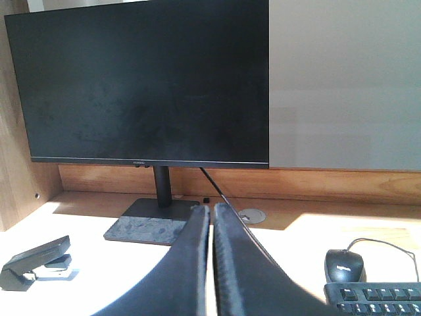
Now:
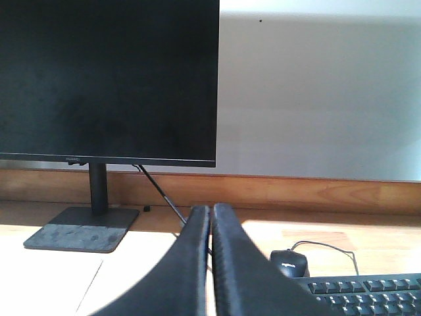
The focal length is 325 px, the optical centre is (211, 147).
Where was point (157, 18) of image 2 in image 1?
[207, 28]
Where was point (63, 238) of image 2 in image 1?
[135, 231]
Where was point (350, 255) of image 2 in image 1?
[411, 255]
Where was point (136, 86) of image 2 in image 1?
[191, 95]
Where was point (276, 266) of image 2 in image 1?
[331, 268]
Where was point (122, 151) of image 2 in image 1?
[181, 154]
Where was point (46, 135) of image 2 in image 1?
[115, 142]
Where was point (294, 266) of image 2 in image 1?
[349, 269]
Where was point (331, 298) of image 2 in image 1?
[386, 306]
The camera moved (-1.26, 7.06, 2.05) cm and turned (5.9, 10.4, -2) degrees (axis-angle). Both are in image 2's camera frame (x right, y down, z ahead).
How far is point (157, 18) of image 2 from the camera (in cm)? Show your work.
Same point in image 1: (207, 28)
Lens distortion: small
Without the rotation = (207, 28) rotated by (-5.9, -10.4, 2) degrees = (152, 62)
Parallax in y = 62 - 18 = 44 px
Pixels from centre = 62 - 147 = -85 px
Depth = (focal length * move down - pixels from centre * move ahead) / parallax = (325 * 7.06 - (-85) * 2.05) / 44 = (2294.5 - (-174.25)) / 44 = 2468.75 / 44 = 56.1 cm
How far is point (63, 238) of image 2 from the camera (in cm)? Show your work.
Same point in image 1: (135, 231)
Lens distortion: small
Without the rotation = (135, 231) rotated by (-5.9, -10.4, 2) degrees = (61, 271)
Parallax in y = 271 - 238 = 33 px
Pixels from centre = 271 - 147 = 124 px
Depth = (focal length * move down - pixels from centre * move ahead) / parallax = (325 * 7.06 - 124 * 2.05) / 33 = (2294.5 - 254.2) / 33 = 2040.3 / 33 = 61.8 cm
